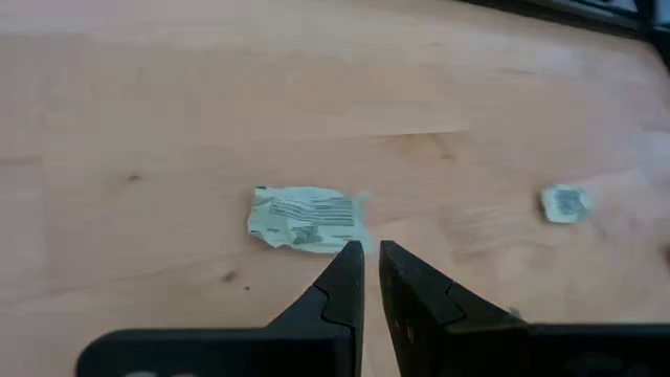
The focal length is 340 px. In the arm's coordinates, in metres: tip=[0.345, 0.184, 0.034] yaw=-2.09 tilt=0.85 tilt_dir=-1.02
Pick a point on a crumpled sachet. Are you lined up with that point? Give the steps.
Crumpled sachet: pixel (306, 219)
Where the gripper would land, going straight down: (315, 268)
Error right in the picture ≈ -0.005 m
Error up in the picture ≈ 0.020 m
Picture right, in the arm's axes = (cos(yaw), sin(yaw)) = (cos(-2.09), sin(-2.09)) = (-0.496, -0.868)
Picture up, in the arm's axes = (-sin(yaw), cos(yaw)) = (0.868, -0.496)
Move = error right × picture right + error up × picture up = -0.005 × (-0.496, -0.868) + 0.020 × (0.868, -0.496) = (0.020, -0.006) m
Target = tip + move = (0.345, 0.184) + (0.020, -0.006) = (0.365, 0.178) m
Length of the move = √(0.020² + (-0.006)²) = 0.021 m
Lined up (within 0.02 m)? 0.021 ≥ 0.02, so no
